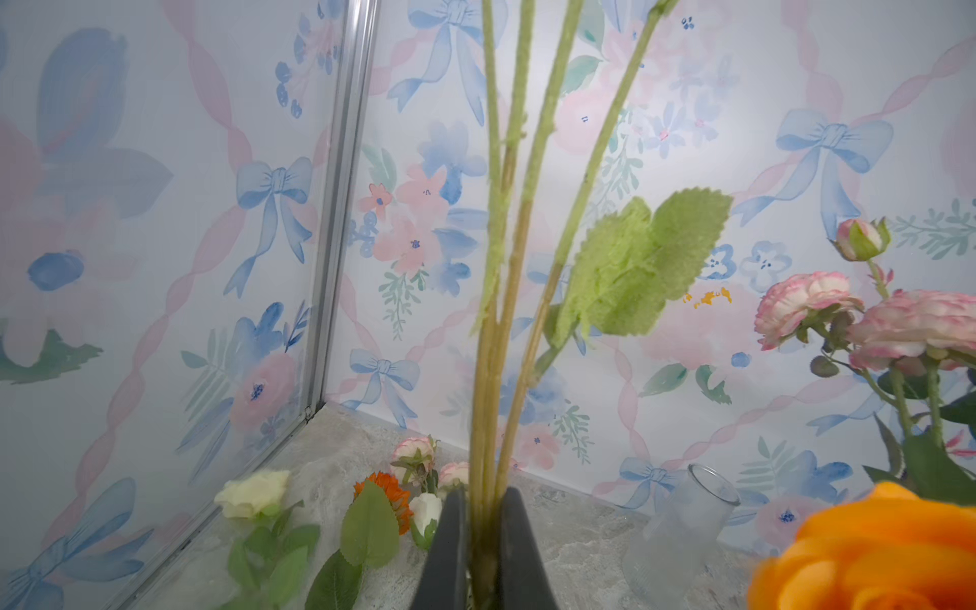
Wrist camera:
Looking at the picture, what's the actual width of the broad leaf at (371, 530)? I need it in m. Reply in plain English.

Best guess: 0.068 m.

